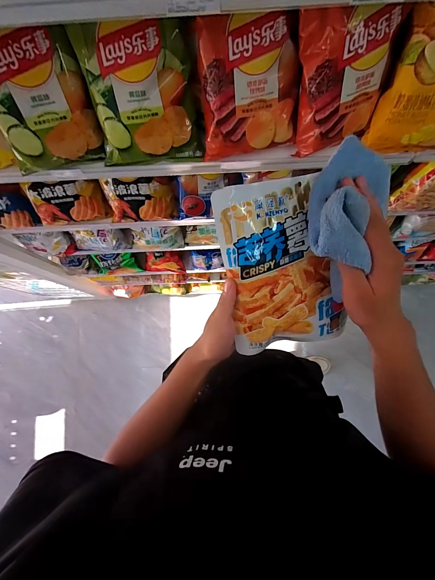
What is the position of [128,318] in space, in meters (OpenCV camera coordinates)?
(-0.493, 0.159, 1.526)

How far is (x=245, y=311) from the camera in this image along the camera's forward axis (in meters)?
0.34

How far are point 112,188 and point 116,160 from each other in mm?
154

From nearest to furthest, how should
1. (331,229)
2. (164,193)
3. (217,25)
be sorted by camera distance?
(331,229)
(217,25)
(164,193)

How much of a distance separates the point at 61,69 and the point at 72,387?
4.975ft

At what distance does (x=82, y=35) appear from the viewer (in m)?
0.34

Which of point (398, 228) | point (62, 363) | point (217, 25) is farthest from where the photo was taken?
point (62, 363)

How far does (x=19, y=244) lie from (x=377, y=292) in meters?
0.95

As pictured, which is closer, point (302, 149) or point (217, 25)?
point (217, 25)

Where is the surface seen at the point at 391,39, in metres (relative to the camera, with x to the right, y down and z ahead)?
(0.218, -0.312, 0.345)

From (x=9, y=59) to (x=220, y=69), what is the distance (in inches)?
10.24

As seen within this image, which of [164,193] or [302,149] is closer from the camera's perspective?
[302,149]

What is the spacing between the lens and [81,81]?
1.270 feet

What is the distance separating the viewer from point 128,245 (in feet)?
2.88

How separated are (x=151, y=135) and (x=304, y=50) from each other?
0.23 meters

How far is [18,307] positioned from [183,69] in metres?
1.65

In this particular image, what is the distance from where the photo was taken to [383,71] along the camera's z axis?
37.0 centimetres

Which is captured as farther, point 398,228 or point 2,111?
point 398,228

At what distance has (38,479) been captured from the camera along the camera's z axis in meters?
0.29

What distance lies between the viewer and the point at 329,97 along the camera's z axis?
377 mm

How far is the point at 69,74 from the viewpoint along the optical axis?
38.0 centimetres

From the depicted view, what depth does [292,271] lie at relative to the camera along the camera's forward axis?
0.32 m

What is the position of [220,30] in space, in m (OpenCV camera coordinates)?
(0.004, -0.312, 0.333)
